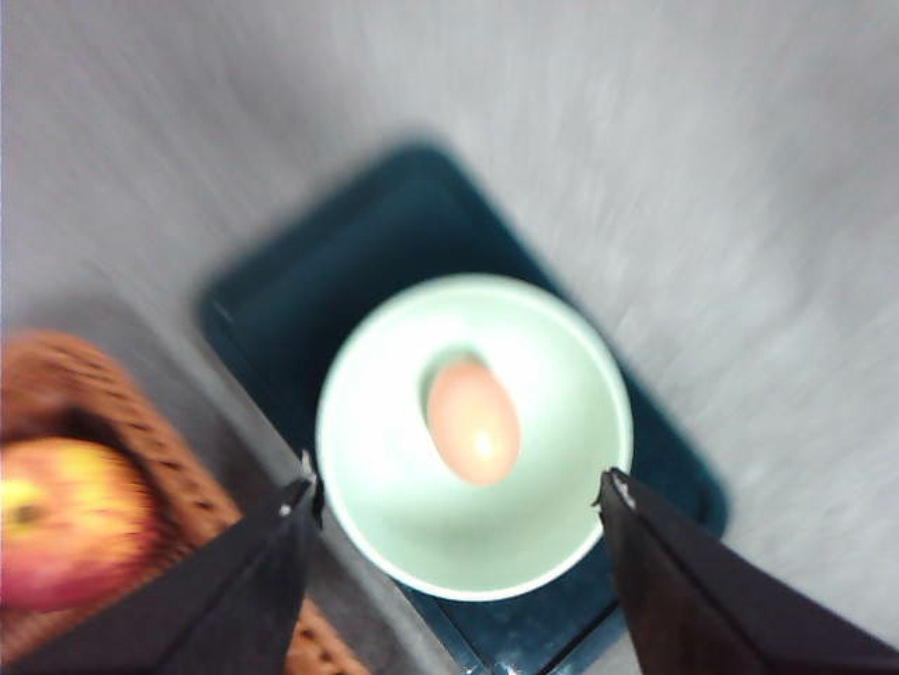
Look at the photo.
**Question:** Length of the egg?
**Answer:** The true length of the egg, not its pixel size, is 62mm.

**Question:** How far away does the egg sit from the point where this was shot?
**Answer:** Measured from the camera, the egg is 304mm away.

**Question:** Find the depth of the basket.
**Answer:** The depth of the basket is 277mm.

